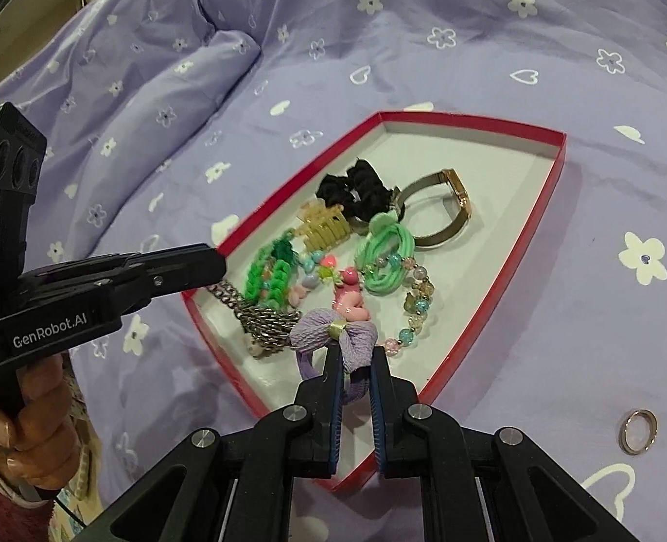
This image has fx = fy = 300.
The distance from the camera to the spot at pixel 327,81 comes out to 0.414 m.
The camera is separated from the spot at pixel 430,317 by 0.160 m.
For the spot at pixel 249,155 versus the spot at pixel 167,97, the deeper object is the spot at pixel 167,97.
